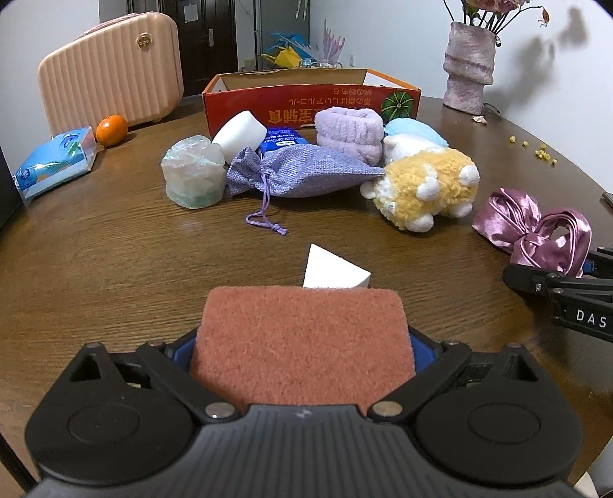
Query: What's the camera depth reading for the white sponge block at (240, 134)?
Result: 277 mm
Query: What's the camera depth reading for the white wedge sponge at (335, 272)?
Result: 166 mm
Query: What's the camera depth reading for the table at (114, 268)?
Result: 194 mm
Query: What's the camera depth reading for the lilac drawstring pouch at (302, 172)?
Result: 220 mm
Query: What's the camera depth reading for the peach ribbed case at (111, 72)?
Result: 359 mm
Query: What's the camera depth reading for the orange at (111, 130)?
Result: 380 mm
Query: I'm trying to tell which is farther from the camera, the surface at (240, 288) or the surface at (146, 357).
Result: The surface at (240, 288)
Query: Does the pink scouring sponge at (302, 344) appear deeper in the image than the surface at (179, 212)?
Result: No
